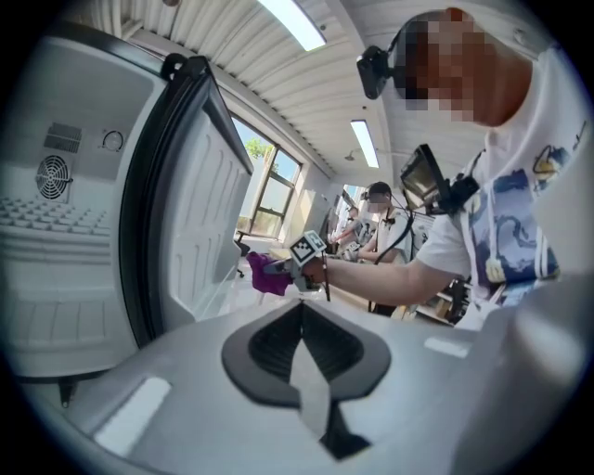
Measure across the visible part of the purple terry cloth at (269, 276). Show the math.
Actual span ≈ 13.2 cm
Opposite edges: (249, 264), (286, 287)
Span in the image = sqrt((286 - 249)^2 + (287 - 264)^2) = 44 px
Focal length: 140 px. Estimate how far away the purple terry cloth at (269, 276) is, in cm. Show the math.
Depth = focal length * actual span / span in the image = 140 * 13.2 / 44 = 42.0 cm
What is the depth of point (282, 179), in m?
3.069
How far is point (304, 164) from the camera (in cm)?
321.4
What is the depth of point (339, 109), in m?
1.526
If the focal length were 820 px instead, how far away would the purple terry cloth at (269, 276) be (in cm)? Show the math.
Depth = focal length * actual span / span in the image = 820 * 13.2 / 44 = 246.0 cm
